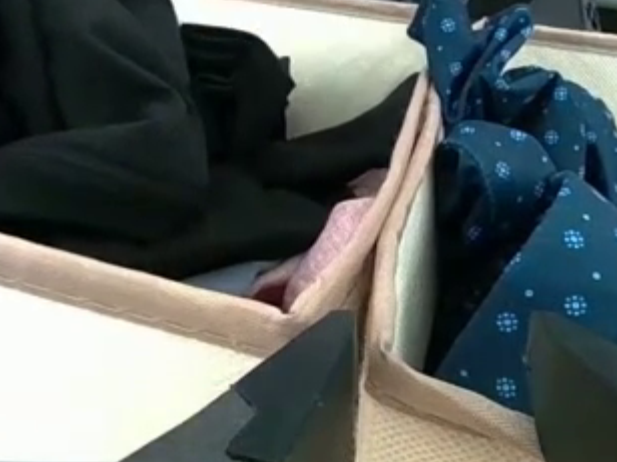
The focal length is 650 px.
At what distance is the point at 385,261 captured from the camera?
0.125 m

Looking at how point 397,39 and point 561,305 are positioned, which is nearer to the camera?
point 561,305

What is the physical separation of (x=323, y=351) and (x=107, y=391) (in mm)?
66

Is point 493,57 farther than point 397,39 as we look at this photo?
No

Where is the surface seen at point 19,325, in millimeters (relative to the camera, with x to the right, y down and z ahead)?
(-58, 19, 136)

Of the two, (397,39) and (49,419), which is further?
(397,39)

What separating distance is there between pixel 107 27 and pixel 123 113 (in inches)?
1.23

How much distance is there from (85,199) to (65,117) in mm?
32

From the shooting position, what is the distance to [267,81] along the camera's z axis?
307 millimetres

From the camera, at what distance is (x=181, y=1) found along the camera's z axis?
397 mm

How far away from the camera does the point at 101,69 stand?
22.3 cm

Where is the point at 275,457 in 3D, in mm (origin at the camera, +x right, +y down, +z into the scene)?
(-3, 21, 61)

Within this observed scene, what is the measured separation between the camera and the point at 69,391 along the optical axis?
13.9 centimetres

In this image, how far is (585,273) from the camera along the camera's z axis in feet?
0.483

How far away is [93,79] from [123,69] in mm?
11

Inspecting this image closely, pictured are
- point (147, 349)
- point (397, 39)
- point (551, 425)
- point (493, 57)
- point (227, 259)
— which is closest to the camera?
point (551, 425)

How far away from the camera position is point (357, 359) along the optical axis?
0.359 feet

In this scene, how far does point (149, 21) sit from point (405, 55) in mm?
158

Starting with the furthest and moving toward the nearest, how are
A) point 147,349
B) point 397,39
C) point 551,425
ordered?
1. point 397,39
2. point 147,349
3. point 551,425

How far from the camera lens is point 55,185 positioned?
202 millimetres

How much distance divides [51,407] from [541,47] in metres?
0.307

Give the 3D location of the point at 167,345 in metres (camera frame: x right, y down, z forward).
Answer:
(-0.026, 0.021, 0.124)

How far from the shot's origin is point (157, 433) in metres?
0.136
